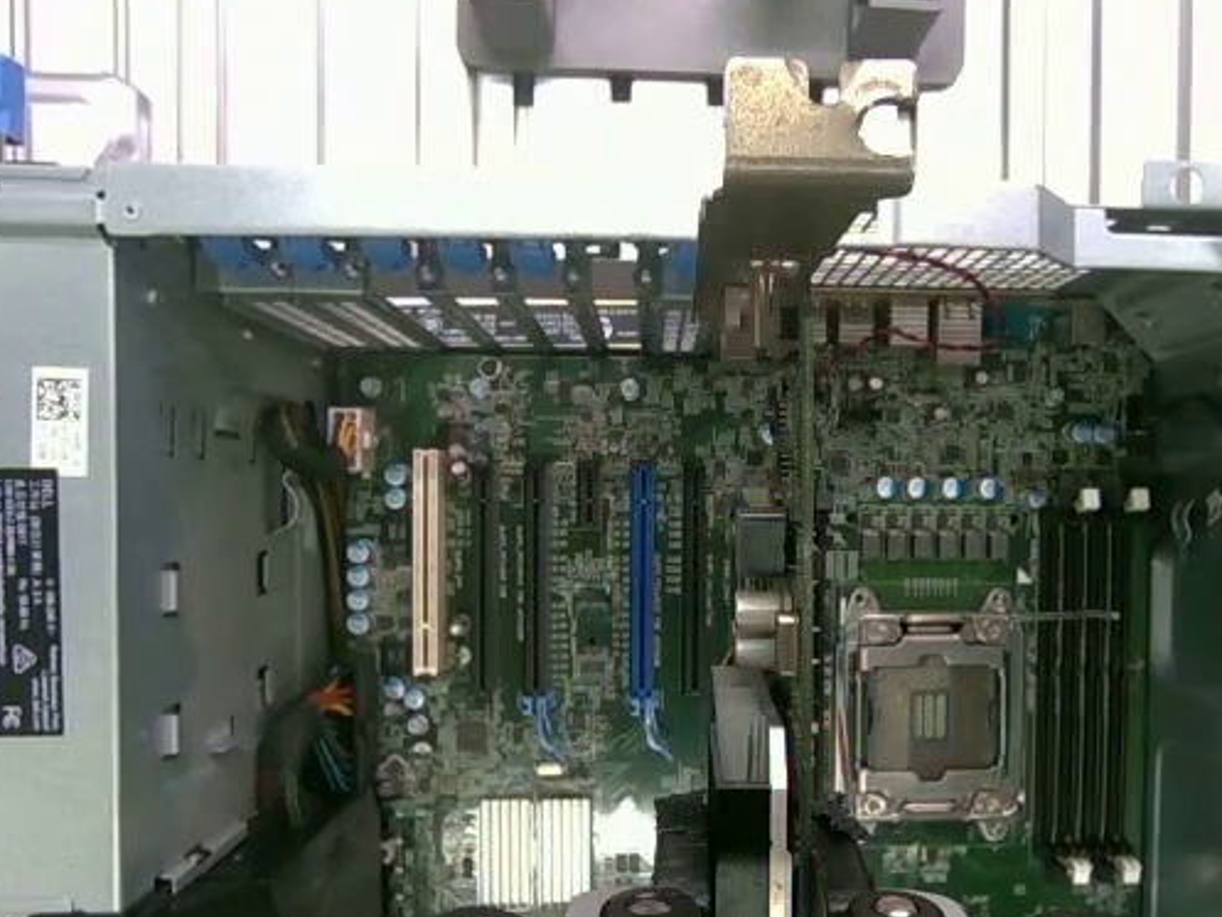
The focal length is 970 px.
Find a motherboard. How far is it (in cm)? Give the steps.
Location: (576, 529)
Edge pixels: (356, 649), (1139, 611)
Apparent size = sqrt((1139 - 356)^2 + (649 - 611)^2) = 784 px
True size: about 31.2 cm
Depth = focal length * true size / apparent size = 970 * 31.2 / 784 = 38.6 cm
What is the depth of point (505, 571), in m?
0.379
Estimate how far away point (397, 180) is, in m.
0.228
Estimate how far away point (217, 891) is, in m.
0.255
